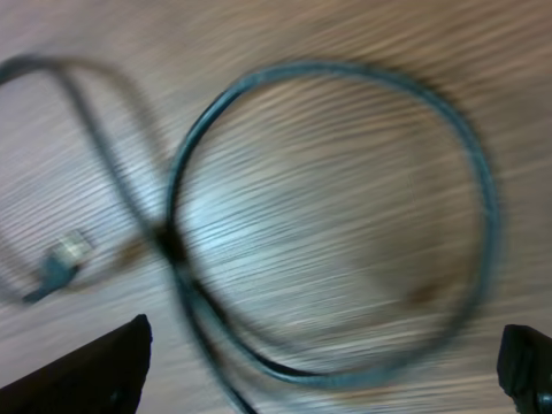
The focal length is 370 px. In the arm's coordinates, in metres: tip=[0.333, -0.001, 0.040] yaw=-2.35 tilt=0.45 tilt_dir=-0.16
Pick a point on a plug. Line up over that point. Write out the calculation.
Plug: at (69, 254)
Spot straight below the gripper: (366, 286)
Error right in the picture ~ -0.158 m
Error up in the picture ~ 0.002 m
Picture right, in the arm's axes = (cos(yaw), sin(yaw)) = (cos(-2.35), sin(-2.35)) = (-0.703, -0.711)
Picture up, in the arm's axes = (-sin(yaw), cos(yaw)) = (0.711, -0.703)
Move = error right * picture right + error up * picture up = -0.158 * (-0.703, -0.711) + 0.002 * (0.711, -0.703) = (0.112, 0.111) m
Target = tip + move = (0.333, -0.001) + (0.112, 0.111) = (0.445, 0.110) m
Distance to move = sqrt(0.112**2 + 0.111**2) = 0.158 m
Lined up already (within 0.02 m)? 0.158 >= 0.02, so no
